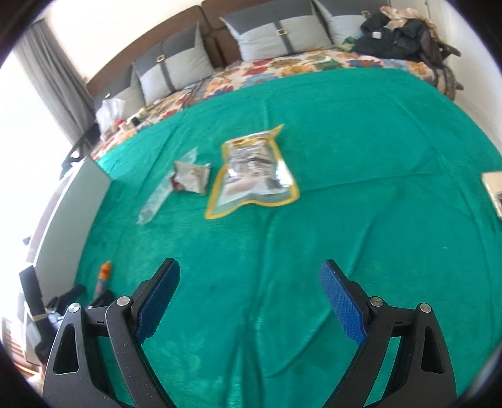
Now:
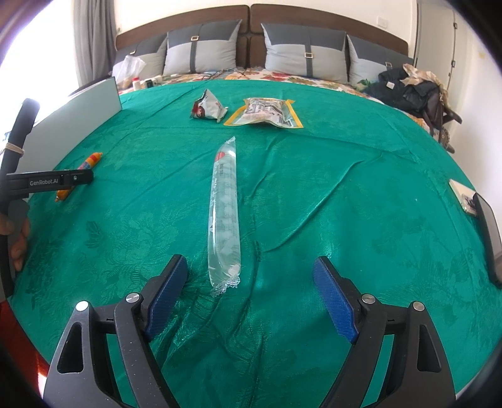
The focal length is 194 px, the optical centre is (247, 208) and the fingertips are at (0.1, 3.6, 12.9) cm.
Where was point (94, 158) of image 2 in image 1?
[106, 271]
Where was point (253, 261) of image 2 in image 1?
[259, 385]
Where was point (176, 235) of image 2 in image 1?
[200, 363]
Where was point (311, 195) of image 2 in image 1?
[316, 303]
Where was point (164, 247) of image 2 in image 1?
[194, 373]
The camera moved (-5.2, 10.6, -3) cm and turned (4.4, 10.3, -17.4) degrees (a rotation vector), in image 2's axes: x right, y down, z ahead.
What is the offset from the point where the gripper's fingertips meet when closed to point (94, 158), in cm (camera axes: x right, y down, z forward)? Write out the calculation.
Match in image 1: (106, 271)
Lens distortion: too large to triangulate
Depth ≈ 20.3 cm
Right of the camera ≈ -21.5 cm
Down from the camera ≈ -7.1 cm
Offset = (right, down, depth) − fingertips = (-21.5, -7.1, 20.3) − (0.1, 3.6, 12.9) = (-21.6, -10.7, 7.4) cm
Is that point where the fingertips would close? no
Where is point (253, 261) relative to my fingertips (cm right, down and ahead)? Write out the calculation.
Match in image 1: (259, 385)
Lens distortion: too large to triangulate
Depth ≈ 12.1 cm
Right of the camera = (x − centre x) × depth / focal length = (253 − 247) × 12.1 / 194 = 0.4 cm
Down from the camera = (y − centre y) × depth / focal length = (261 − 208) × 12.1 / 194 = 3.3 cm
Offset = (right, down, depth) − fingertips = (0.4, 3.3, 12.1) − (0.1, 3.6, 12.9) = (0.3, -0.3, -0.8) cm
Is that point where the fingertips would close? yes
